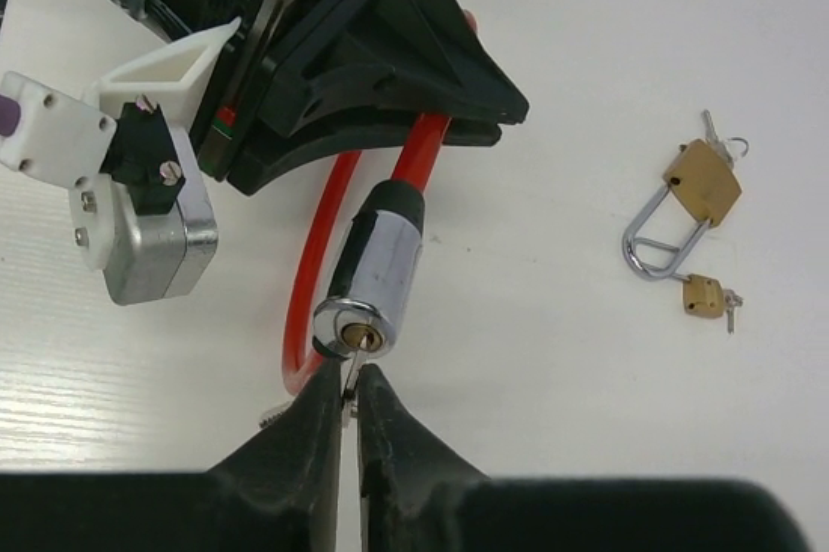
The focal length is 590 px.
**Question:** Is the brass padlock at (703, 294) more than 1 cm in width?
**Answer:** yep

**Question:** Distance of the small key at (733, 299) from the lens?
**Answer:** about 447 mm

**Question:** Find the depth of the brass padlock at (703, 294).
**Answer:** about 430 mm

